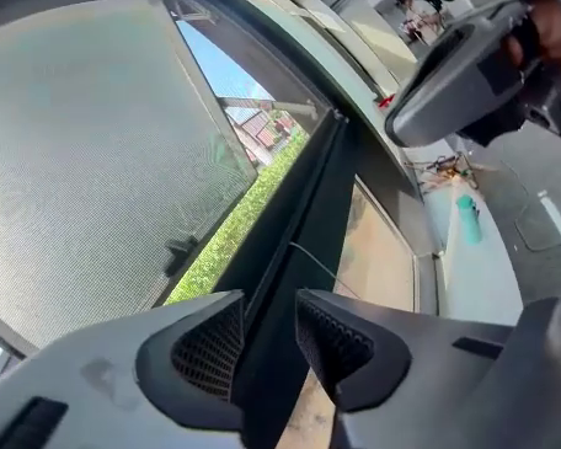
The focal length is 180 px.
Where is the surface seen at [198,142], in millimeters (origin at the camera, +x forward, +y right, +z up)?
(503, -251, 250)

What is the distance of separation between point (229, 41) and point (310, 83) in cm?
26.8

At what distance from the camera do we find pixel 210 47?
38.9 cm

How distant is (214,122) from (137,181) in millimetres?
329

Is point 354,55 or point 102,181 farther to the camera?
point 354,55

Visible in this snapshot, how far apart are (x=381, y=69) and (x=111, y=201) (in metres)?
3.07

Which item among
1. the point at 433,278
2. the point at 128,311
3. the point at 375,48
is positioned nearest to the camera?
the point at 128,311

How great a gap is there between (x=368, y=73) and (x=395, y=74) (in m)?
0.37

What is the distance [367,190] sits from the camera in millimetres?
609

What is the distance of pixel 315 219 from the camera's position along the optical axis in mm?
227

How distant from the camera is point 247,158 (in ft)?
2.07

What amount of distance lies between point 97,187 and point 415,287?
1056 millimetres

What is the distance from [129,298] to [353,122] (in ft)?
2.34

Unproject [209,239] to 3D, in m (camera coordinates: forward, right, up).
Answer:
(0.496, -0.195, -0.044)

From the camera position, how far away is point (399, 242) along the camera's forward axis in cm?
72.3

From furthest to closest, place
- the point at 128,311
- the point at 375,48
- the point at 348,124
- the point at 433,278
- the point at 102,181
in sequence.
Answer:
the point at 375,48 → the point at 433,278 → the point at 348,124 → the point at 128,311 → the point at 102,181

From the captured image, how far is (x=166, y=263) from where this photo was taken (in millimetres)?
418

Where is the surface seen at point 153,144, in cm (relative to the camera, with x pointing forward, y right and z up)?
(38.7, -32.6, 19.8)

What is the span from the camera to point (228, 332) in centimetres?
8.4

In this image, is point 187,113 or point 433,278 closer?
point 187,113

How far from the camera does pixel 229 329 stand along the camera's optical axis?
0.279 ft

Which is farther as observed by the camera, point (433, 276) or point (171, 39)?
point (433, 276)

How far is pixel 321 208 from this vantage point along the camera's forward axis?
24.3 cm
